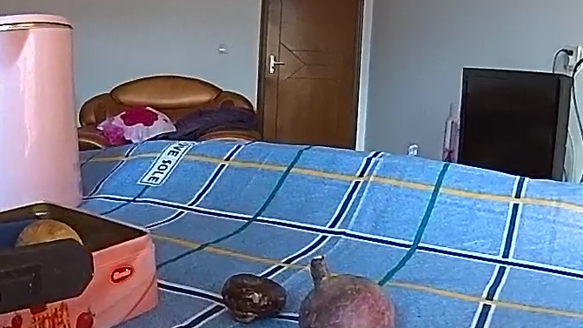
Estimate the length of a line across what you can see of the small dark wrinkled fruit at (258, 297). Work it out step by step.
Real size ~ 3.8 cm
Opposite edges: (221, 297), (286, 297)
Apparent size = 286 - 221 = 65 px
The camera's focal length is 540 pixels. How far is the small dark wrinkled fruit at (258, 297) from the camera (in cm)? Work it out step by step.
Distance = focal length * real size / apparent size = 540 * 3.8 / 65 = 31.6 cm
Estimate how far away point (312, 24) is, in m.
4.338
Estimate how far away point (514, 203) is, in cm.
47.3
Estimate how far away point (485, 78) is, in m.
2.023
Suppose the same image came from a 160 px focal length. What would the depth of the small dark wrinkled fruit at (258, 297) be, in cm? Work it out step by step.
Distance = focal length * real size / apparent size = 160 * 3.8 / 65 = 9.4 cm
